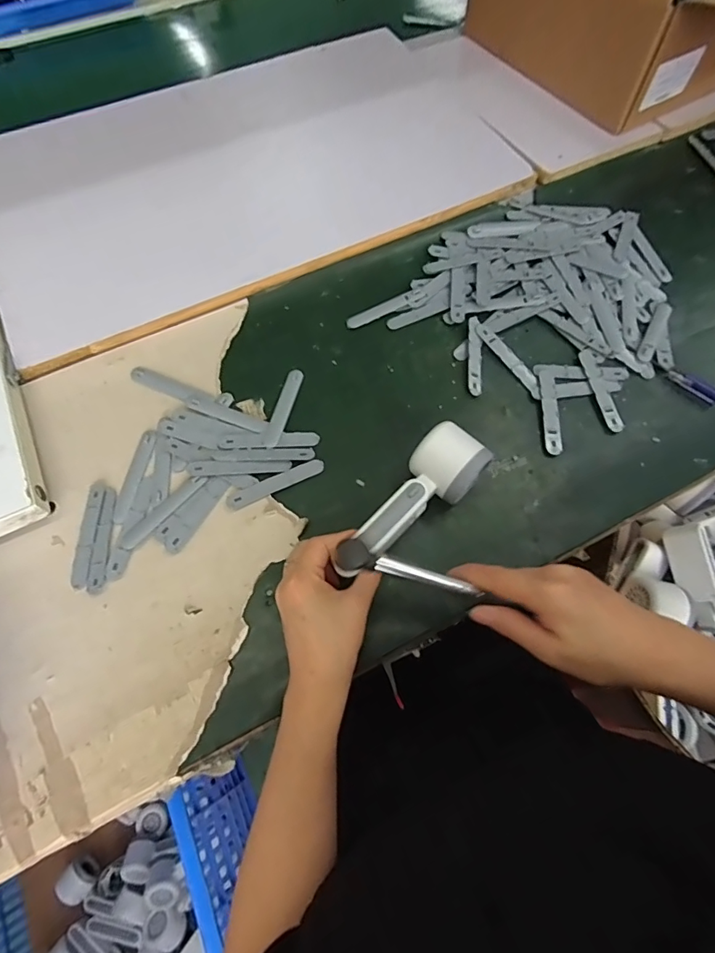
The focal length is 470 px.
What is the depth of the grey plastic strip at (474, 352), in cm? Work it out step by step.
Edge pixels: (475, 316), (475, 397)
True span ≈ 8.5 cm
Apparent span = 397 − 316 = 81 px
Depth = focal length × true span ÷ apparent span = 470 × 8.5 ÷ 81 = 49.3 cm
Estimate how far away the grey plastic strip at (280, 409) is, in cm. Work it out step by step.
Edge pixels: (299, 370), (267, 448)
True span ≈ 8.5 cm
Apparent span = √((299 − 267)² + (448 − 370)²) = 84 px
Depth = focal length × true span ÷ apparent span = 470 × 8.5 ÷ 84 = 47.6 cm
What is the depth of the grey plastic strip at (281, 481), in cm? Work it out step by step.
Edge pixels: (227, 505), (323, 463)
True span ≈ 9.9 cm
Apparent span = √((323 − 227)² + (505 − 463)²) = 105 px
Depth = focal length × true span ÷ apparent span = 470 × 9.9 ÷ 105 = 44.3 cm
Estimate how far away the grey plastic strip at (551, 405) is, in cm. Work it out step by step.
Edge pixels: (545, 366), (554, 456)
True span ≈ 9.2 cm
Apparent span = √((554 − 545)² + (456 − 366)²) = 90 px
Depth = focal length × true span ÷ apparent span = 470 × 9.2 ÷ 90 = 48.0 cm
